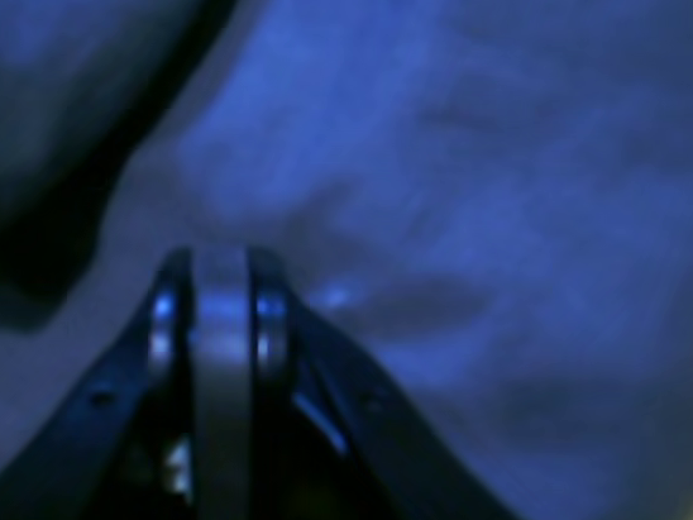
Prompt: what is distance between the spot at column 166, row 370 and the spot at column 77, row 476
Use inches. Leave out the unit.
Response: 0.9

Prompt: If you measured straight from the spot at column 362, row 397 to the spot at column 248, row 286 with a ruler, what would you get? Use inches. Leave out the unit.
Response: 0.9

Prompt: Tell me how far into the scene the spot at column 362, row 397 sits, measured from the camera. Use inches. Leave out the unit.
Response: 3.3

